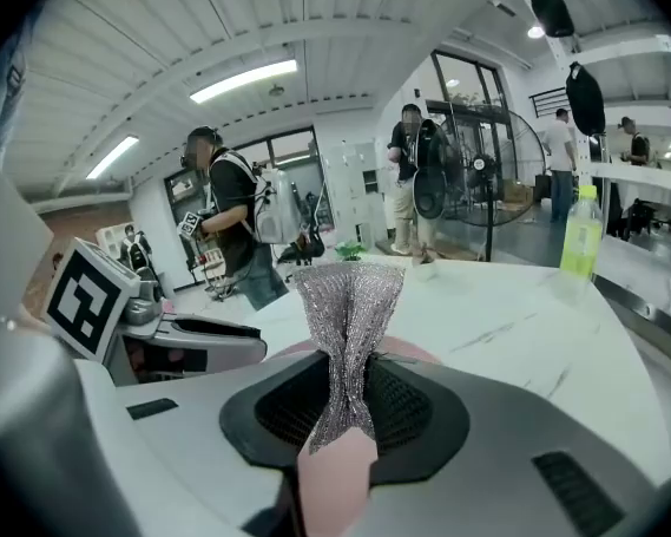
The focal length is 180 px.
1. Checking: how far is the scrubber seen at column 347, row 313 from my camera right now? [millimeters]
95 millimeters
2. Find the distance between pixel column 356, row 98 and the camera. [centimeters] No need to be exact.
251 centimeters
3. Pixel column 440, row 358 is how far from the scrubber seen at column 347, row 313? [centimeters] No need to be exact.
19 centimeters
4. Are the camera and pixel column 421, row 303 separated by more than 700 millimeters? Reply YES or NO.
NO
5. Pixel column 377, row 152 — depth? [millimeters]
2764 millimeters
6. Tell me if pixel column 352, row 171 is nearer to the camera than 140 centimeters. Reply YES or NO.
NO
